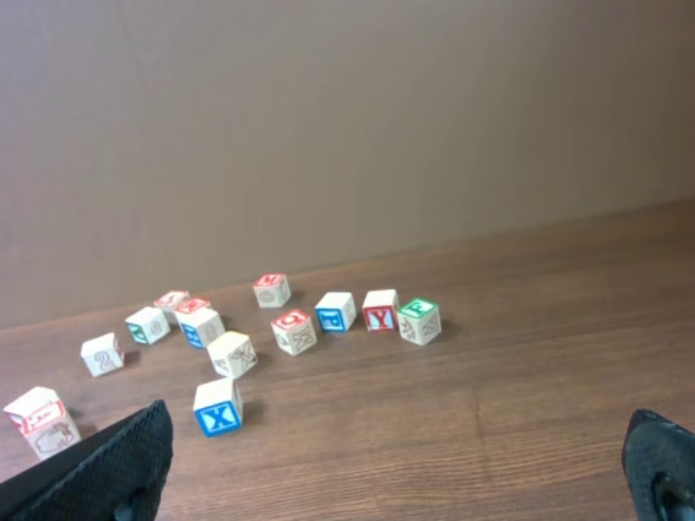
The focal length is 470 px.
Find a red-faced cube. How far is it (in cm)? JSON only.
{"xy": [381, 301], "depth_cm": 46.5}
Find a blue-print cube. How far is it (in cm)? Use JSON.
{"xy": [217, 400], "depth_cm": 36.7}
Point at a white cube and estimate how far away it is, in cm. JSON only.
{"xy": [102, 352], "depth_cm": 47.9}
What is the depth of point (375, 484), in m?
0.308
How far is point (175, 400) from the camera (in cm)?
42.6
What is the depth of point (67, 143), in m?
0.546
